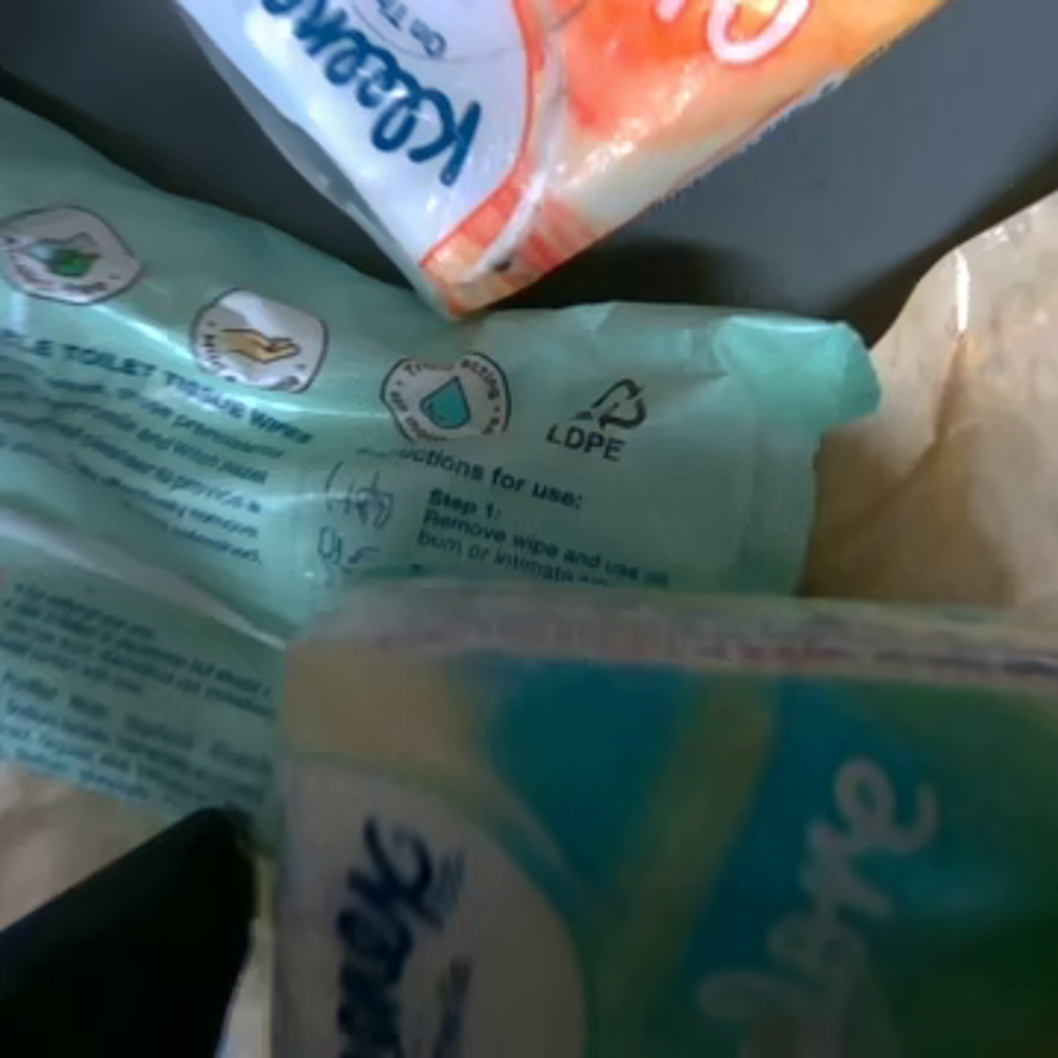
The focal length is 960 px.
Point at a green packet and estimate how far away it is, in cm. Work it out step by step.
Pixel: (86, 424)
Opposite edges: (89, 783), (275, 237)
Size in pixels = √((275 − 89)² + (783 − 237)²) = 577 px
True size ≈ 6.0 cm
Depth = focal length × true size / size in pixels = 960 × 6.0 / 577 = 10.0 cm
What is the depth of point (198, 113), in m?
0.111
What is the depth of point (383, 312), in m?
0.098
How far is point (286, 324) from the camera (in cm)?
9.3
